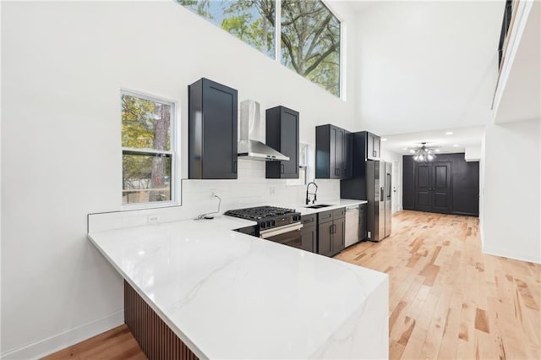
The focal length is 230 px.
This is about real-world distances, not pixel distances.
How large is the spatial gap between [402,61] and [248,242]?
602 cm

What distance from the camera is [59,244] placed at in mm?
1963

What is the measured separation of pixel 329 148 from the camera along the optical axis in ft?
15.3

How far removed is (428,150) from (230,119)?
8008 mm

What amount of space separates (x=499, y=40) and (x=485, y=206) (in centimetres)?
314

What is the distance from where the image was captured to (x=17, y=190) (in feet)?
5.84

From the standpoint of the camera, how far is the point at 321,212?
149 inches

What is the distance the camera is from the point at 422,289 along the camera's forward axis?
2.95 meters

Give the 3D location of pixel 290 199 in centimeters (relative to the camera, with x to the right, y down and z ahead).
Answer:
(37, 37, 433)

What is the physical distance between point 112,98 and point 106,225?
3.91ft

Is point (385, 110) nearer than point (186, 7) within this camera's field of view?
No

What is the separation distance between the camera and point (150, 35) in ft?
8.17

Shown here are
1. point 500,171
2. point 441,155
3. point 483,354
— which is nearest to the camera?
point 483,354

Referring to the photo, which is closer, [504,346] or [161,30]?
[504,346]

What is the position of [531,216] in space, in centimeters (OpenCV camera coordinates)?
(457, 64, 411)

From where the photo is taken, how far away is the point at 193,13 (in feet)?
9.44

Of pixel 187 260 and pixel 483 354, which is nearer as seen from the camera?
pixel 187 260

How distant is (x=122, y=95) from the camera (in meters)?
2.39

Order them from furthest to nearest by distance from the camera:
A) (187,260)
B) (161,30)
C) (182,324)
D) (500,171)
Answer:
(500,171) → (161,30) → (187,260) → (182,324)

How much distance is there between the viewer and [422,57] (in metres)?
5.29

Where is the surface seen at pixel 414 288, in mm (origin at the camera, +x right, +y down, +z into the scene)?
(1823, 1374, 2971)

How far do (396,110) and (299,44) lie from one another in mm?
2787

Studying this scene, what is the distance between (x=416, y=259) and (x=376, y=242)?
997 mm
